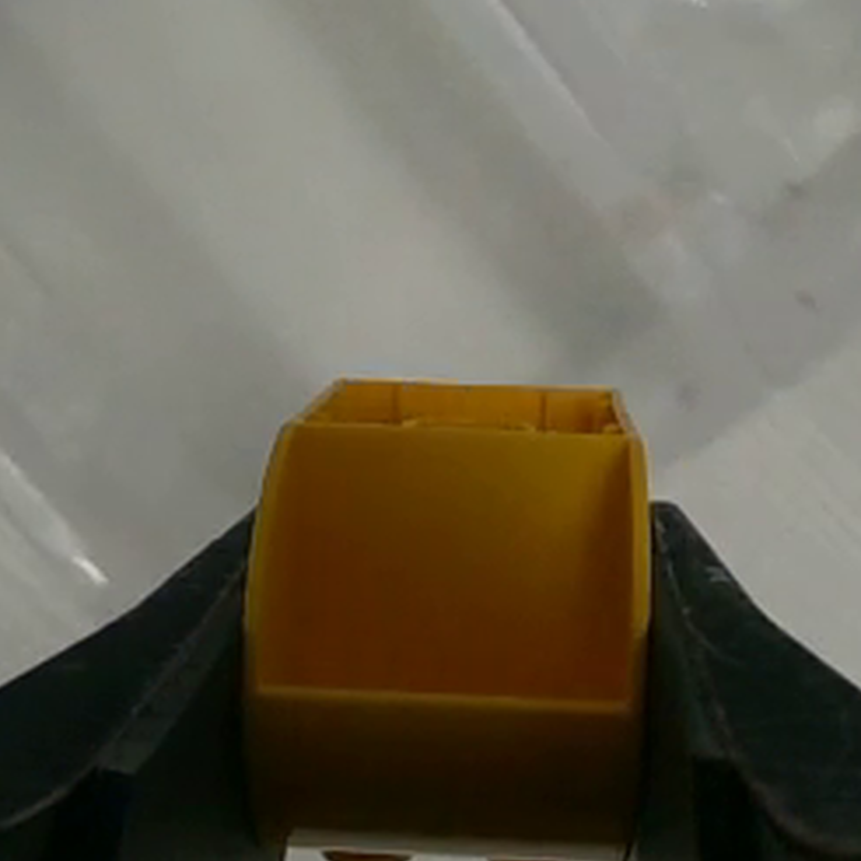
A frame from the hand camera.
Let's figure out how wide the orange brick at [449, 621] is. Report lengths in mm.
33mm.
